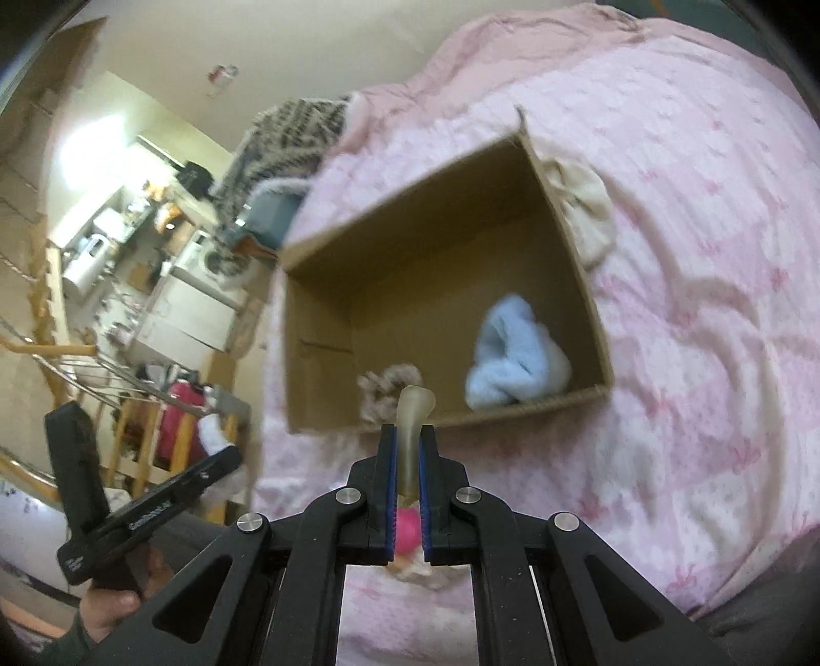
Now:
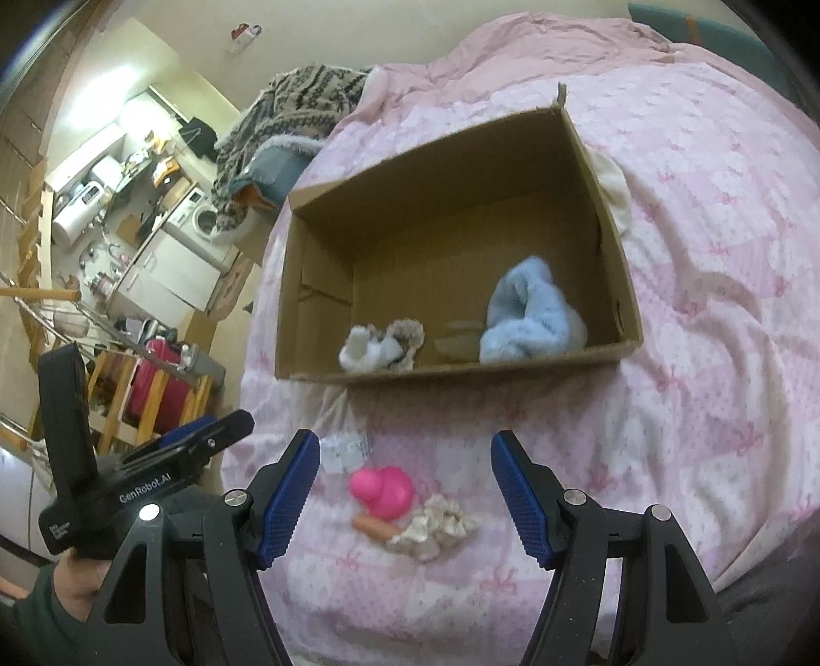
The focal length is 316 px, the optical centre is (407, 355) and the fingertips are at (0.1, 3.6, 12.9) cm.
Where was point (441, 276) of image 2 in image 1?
[431, 318]
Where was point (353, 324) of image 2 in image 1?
[356, 372]
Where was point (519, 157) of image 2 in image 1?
[491, 191]
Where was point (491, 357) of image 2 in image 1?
[474, 400]
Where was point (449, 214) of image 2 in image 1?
[434, 253]
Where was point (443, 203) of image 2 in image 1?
[426, 244]
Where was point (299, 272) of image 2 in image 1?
[298, 330]
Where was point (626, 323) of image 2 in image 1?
[601, 358]
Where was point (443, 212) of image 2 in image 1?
[427, 252]
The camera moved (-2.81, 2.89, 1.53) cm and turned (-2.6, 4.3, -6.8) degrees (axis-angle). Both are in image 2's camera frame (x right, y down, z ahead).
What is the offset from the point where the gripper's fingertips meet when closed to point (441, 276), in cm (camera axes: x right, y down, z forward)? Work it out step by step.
Match in image 1: (431, 318)
Lens distortion: too large to triangulate
Depth by eye ≈ 31.1 cm
Right of the camera ≈ 3.4 cm
Down from the camera ≈ -8.0 cm
From the fingertips = (right, down, depth) - fingertips = (3.4, -8.0, 31.1) - (0.1, 3.6, 12.9) = (3.3, -11.6, 18.2) cm
Between the fingers? no
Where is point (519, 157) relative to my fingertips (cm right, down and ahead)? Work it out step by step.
Match in image 1: (491, 191)
Lens distortion: too large to triangulate
Depth by eye ≈ 22.0 cm
Right of the camera ≈ 9.7 cm
Down from the camera ≈ -17.0 cm
From the fingertips = (right, down, depth) - fingertips = (9.7, -17.0, 22.0) - (0.1, 3.6, 12.9) = (9.6, -20.6, 9.1) cm
Between the fingers? no
